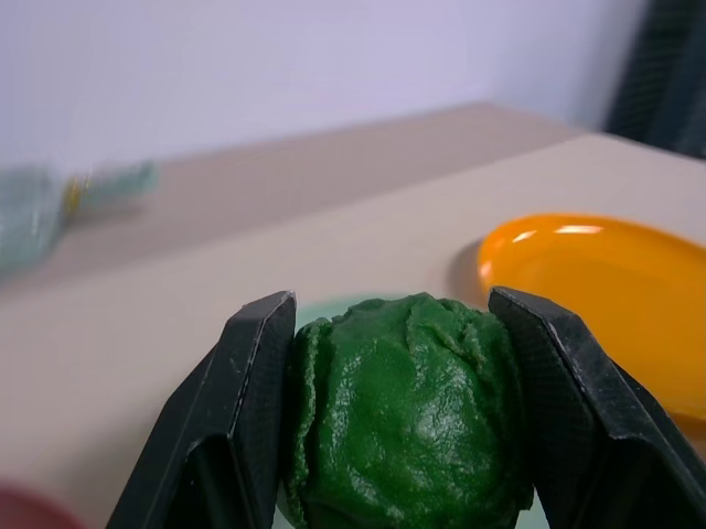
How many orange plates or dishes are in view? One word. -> One
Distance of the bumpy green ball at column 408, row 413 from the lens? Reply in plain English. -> Around 70 mm.
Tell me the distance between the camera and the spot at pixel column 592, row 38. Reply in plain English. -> 845 mm.
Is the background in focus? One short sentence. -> No, the background is quite blurry.
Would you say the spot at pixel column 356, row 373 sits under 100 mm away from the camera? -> yes
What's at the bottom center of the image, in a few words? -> A wrinkled, shiny green object
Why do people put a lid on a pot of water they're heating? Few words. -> So it boils faster
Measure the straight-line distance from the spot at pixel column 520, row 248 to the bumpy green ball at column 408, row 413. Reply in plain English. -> Best guess: 278 mm.
